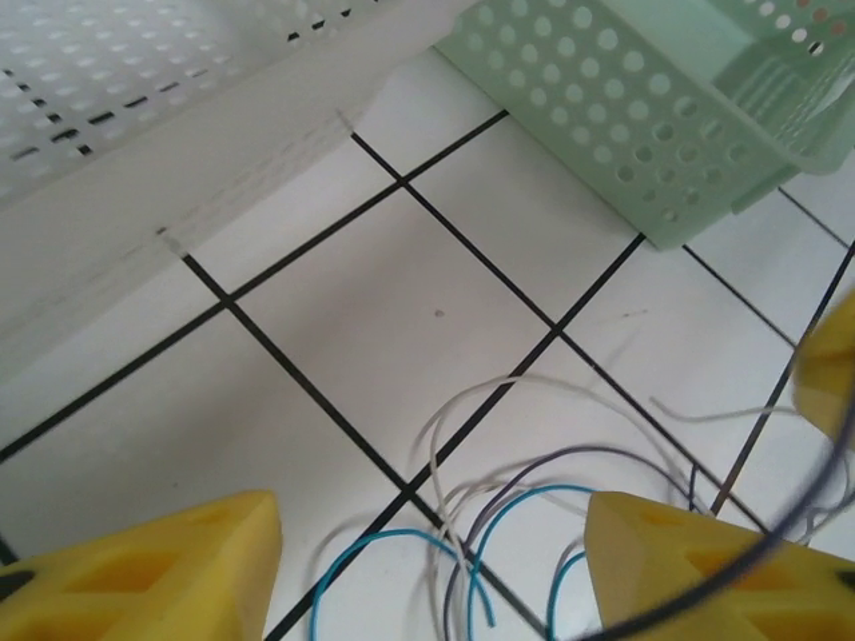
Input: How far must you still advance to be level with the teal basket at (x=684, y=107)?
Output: about 16.5cm
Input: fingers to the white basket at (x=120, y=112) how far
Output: about 21.9cm
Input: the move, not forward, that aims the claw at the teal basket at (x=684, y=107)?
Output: right: 10.5cm, up: 5.6cm
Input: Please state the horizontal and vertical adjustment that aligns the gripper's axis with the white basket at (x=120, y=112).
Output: left: 13.0cm, up: 5.4cm
